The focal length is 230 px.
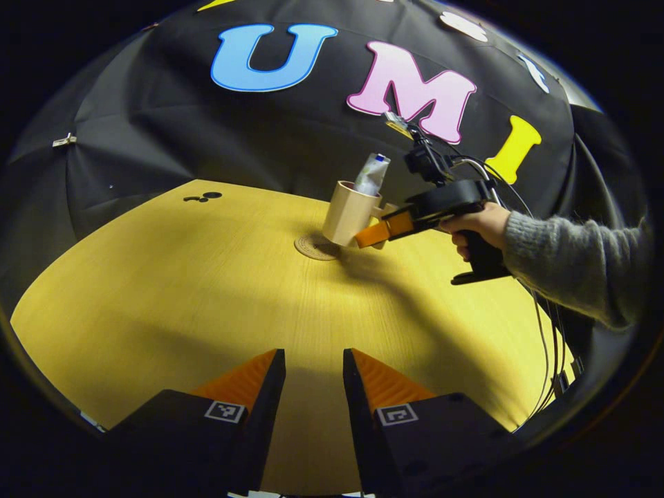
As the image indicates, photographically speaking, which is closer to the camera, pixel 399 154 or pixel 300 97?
pixel 300 97

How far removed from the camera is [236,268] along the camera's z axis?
30.9cm

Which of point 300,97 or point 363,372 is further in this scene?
point 300,97

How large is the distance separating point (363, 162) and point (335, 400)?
2.018 feet

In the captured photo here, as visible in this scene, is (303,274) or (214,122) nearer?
(303,274)

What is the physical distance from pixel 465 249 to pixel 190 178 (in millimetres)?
745

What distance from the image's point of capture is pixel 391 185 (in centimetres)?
63.0

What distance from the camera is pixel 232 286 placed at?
0.275 meters

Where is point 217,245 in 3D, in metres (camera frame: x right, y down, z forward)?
(-0.195, -0.007, 0.342)

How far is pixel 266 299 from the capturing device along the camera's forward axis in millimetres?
272

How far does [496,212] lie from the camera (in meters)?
0.206

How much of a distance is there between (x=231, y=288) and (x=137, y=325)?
14.1 centimetres

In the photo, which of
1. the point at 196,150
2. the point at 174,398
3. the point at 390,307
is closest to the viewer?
the point at 174,398

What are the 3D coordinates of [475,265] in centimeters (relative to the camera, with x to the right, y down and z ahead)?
(18.5, 2.3, 24.1)

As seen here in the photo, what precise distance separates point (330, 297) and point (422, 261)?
28.3 centimetres

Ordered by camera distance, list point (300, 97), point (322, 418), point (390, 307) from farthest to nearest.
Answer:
point (300, 97) > point (390, 307) > point (322, 418)

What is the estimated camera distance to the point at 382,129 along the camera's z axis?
20.09 inches

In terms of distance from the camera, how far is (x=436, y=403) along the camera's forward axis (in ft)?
0.222

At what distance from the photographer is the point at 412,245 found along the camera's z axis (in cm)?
56.7

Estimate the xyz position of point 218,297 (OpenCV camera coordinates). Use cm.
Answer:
(-14.4, 7.0, 24.8)

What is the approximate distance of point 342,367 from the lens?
0.209 metres

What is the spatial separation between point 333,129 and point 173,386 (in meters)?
0.658

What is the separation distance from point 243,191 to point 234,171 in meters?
0.090
